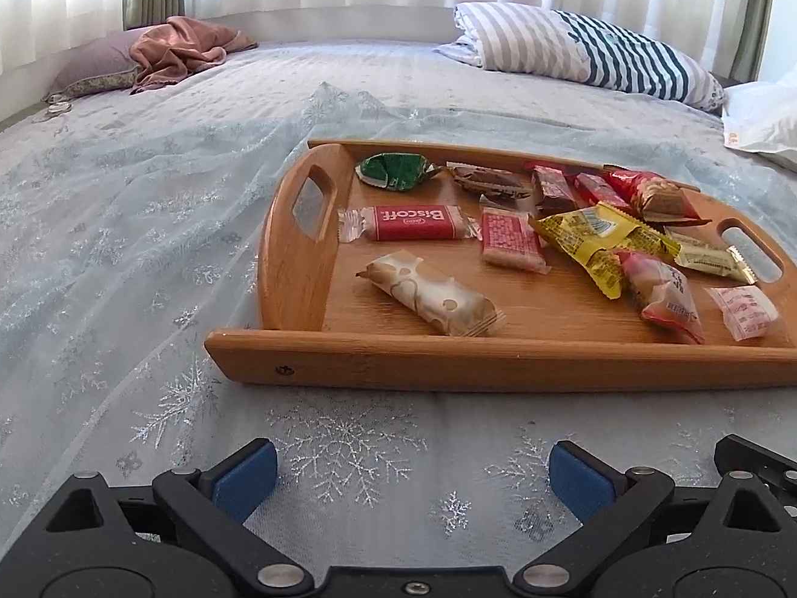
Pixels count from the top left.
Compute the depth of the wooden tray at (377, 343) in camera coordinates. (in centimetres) 17.0 cm from the camera.
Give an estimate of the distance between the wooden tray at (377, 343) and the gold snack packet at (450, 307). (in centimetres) Estimated: 4.3 cm.
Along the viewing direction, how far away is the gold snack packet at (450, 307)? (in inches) About 7.8 in.
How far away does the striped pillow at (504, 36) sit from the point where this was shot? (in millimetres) 969 mm, roughly.
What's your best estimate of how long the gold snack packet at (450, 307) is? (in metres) Around 0.068 m long.
